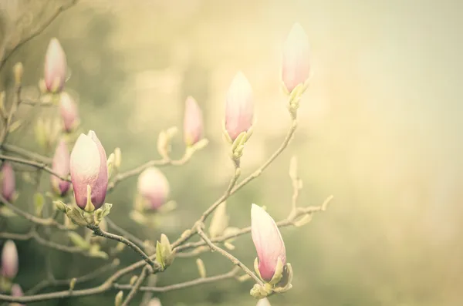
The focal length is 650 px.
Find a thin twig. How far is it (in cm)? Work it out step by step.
Position in the image: (184, 284)
Endpoints: (116, 288), (239, 270)
Size in the image = sqrt((239 - 116)^2 + (288 - 270)^2) = 124 px
Real size ≈ 11.5 cm
Distance = focal length * real size / size in the image = 650 * 11.5 / 124 = 60.3 cm
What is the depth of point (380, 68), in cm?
69.0
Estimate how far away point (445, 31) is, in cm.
66.7
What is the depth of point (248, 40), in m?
0.728
